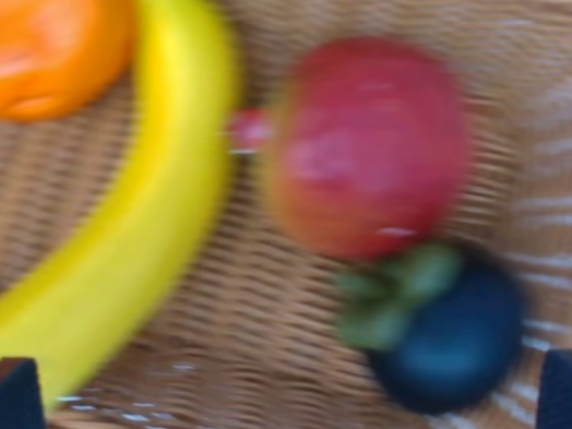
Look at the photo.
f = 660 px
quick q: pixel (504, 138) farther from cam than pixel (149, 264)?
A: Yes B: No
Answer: A
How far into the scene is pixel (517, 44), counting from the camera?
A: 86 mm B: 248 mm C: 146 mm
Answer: B
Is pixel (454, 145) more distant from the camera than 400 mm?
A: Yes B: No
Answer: B
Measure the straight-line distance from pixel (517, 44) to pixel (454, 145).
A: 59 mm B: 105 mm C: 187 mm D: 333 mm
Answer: A
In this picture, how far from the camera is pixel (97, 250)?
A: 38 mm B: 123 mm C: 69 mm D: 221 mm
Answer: D
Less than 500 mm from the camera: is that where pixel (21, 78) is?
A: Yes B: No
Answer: A
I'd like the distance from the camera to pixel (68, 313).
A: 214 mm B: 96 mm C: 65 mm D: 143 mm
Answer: A
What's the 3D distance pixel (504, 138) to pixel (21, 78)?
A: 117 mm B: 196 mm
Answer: B
